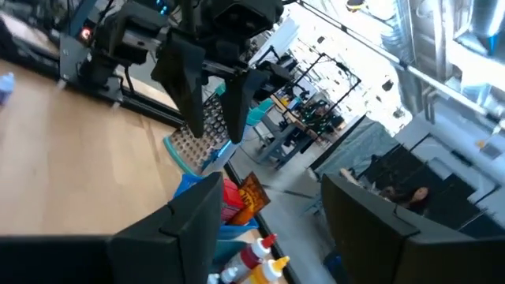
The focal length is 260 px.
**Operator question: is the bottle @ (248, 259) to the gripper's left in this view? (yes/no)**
yes

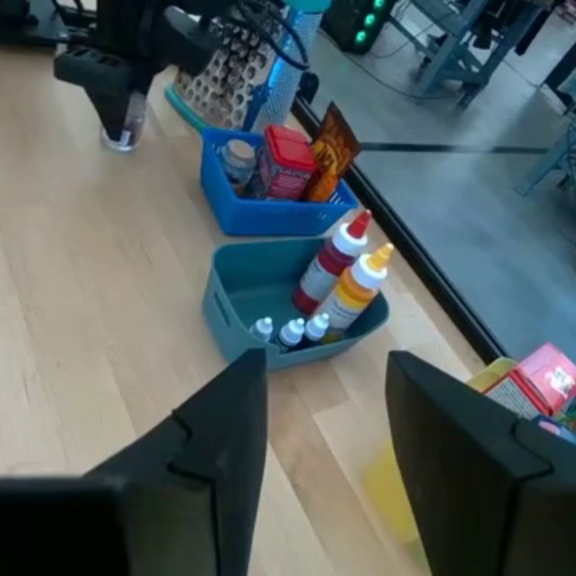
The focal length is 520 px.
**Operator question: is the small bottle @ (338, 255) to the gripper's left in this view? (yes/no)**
no

